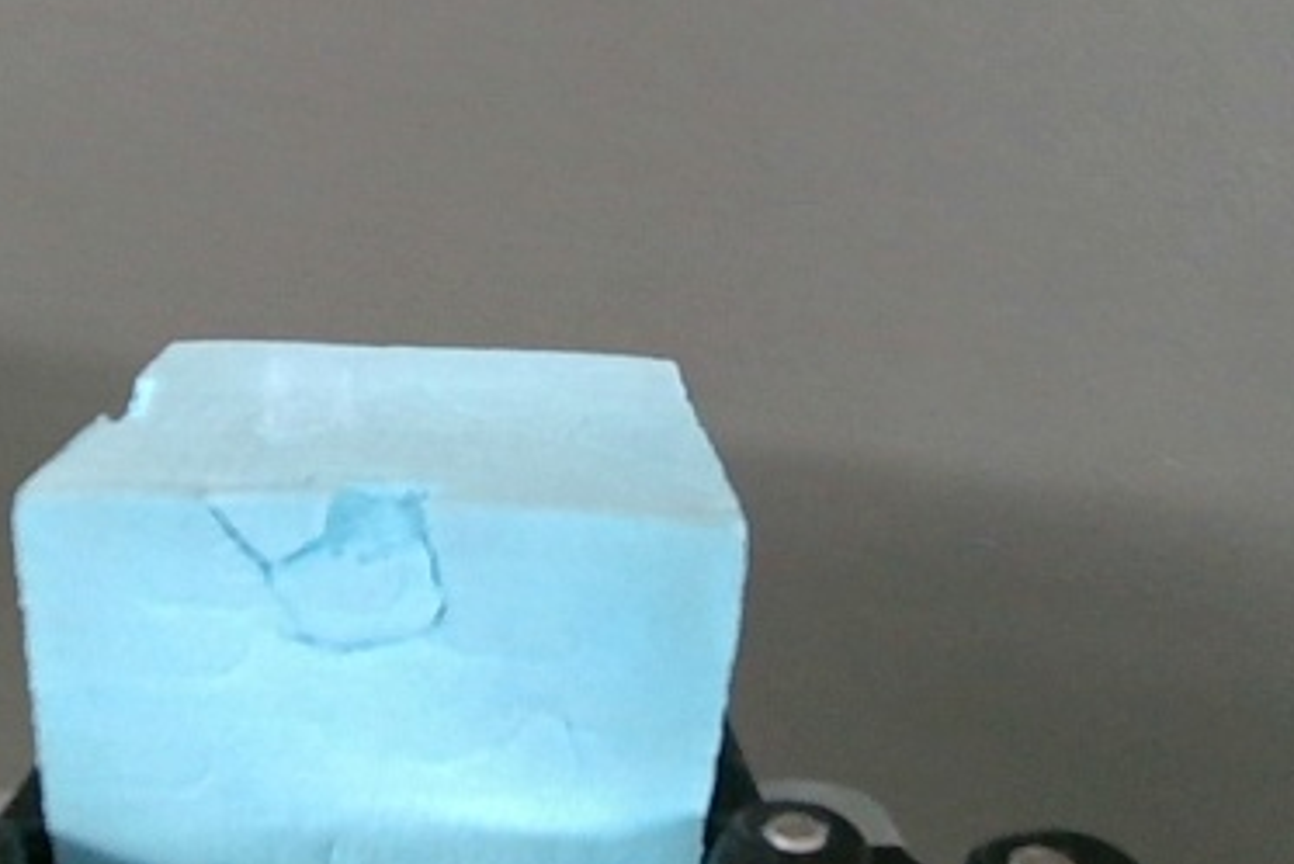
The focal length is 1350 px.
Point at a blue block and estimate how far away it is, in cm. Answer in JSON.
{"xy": [383, 615], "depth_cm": 11.0}
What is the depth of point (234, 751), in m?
0.114
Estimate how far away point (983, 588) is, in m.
0.370
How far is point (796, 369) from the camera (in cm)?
36.4
